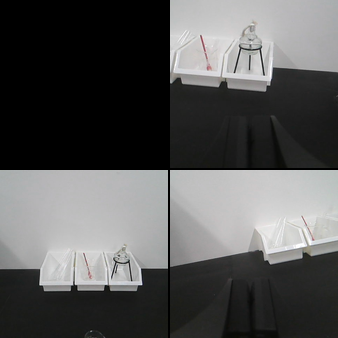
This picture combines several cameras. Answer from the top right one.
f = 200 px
**Question:** I need to know which of the point at x=294, y=0 and the point at x=328, y=131 is farther from the camera.
**Answer:** The point at x=294, y=0.

**Question:** Let me know the depth of the point at x=310, y=69. No need to be exact.
**Answer:** About 85 centimeters.

**Question:** Out of the point at x=180, y=62 and the point at x=235, y=135, which is closer in?
**Answer:** The point at x=235, y=135.

**Question:** Depth check: which is nearer the camera, the point at x=215, y=161 or the point at x=330, y=160?
**Answer:** The point at x=215, y=161.

**Question:** What is the distance between the point at x=330, y=160 and the point at x=328, y=131, measured point to point? No need to be exact.
**Answer:** About 10 centimeters.

